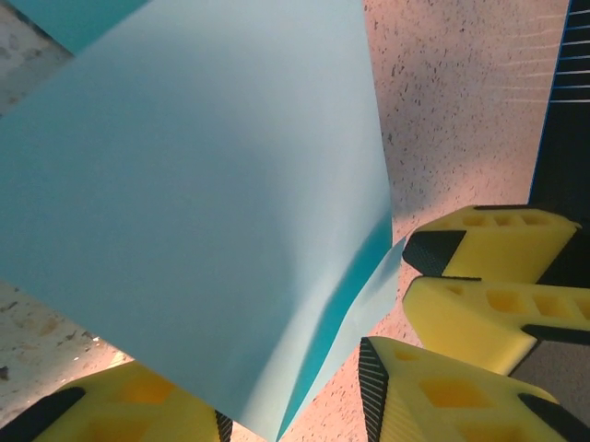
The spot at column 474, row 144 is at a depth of 280 mm.
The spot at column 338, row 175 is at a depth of 156 mm.
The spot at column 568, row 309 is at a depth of 105 mm.
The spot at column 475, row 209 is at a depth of 166 mm.
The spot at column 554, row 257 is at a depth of 148 mm.
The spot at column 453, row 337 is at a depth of 113 mm.
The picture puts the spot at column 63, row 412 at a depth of 57 mm.
